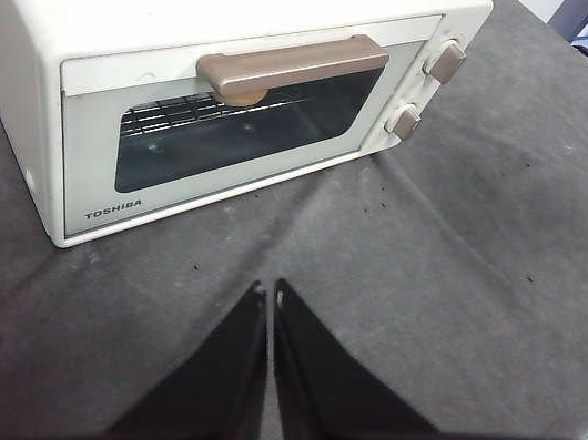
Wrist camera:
Report the distance the handle at pixel 256,71 lies ahead of the fingertips along the gripper's heading.
A: 17.7 cm
B: 30.1 cm
=> A
Q: Based on the wrist camera image, which vertical direction must the end effector shift to point directly at the handle at pixel 256,71?
A: down
B: up
=> B
How much do the fingers need to go left or right to get in line with the handle at pixel 256,71 in centimetres?
=> Left by 0.8 cm.
